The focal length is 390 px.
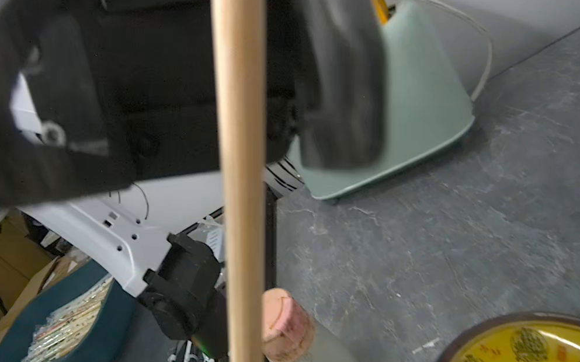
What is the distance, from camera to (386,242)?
0.47m

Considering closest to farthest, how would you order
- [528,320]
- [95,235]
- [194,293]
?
[528,320] < [95,235] < [194,293]

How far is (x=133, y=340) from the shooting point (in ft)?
1.98

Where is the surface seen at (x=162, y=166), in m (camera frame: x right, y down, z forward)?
(-0.040, -0.004, 0.118)

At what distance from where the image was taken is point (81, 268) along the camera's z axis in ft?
2.48

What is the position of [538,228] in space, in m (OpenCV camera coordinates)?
(0.220, 0.041, 0.379)

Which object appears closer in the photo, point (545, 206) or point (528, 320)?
point (528, 320)

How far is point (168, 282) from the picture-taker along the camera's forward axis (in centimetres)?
38.1

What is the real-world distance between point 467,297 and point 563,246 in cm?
8.5

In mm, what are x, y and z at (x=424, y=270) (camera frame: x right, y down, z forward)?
(133, 84, 411)

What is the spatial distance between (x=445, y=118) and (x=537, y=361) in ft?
0.85

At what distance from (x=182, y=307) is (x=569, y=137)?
42.6 cm

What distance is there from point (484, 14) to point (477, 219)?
12.78 inches

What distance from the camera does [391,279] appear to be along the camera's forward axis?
42.4 centimetres

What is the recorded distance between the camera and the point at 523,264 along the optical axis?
36.2 centimetres

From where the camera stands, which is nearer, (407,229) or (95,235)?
(95,235)

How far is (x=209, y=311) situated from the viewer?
0.43 m

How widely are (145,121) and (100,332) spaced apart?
0.56 meters

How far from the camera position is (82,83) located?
0.10m

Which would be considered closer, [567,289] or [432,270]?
[567,289]

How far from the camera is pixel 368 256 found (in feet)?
1.53

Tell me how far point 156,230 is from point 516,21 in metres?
0.57

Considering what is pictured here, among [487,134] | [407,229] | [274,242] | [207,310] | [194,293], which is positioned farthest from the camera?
[274,242]
